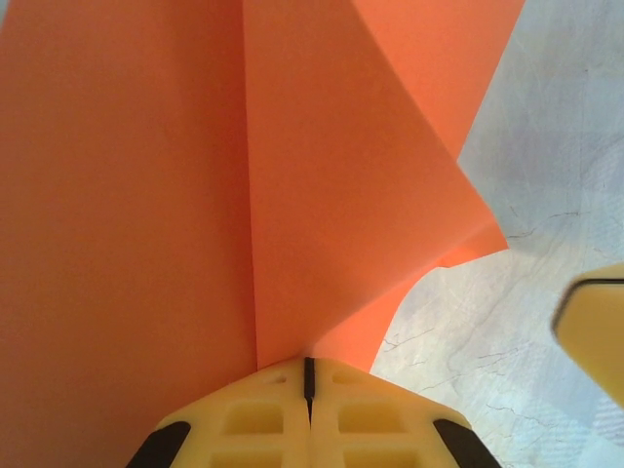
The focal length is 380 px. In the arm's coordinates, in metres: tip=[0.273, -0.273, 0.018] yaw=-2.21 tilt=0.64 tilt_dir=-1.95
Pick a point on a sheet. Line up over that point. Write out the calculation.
Sheet: at (128, 195)
Spot straight below the gripper: (306, 377)
Error right in the picture ≈ -0.034 m
Error up in the picture ≈ 0.049 m
Picture right, in the arm's axes = (cos(yaw), sin(yaw)) = (cos(-2.21), sin(-2.21)) = (-0.597, -0.803)
Picture up, in the arm's axes = (-sin(yaw), cos(yaw)) = (0.803, -0.597)
Move = error right * picture right + error up * picture up = -0.034 * (-0.597, -0.803) + 0.049 * (0.803, -0.597) = (0.060, -0.002) m
New position = tip + move = (0.273, -0.273) + (0.060, -0.002) = (0.333, -0.275) m
Distance to move = sqrt(0.060^2 + (-0.002)^2) = 0.060 m
Lined up already (within 0.02 m)? 0.060 >= 0.02, so no
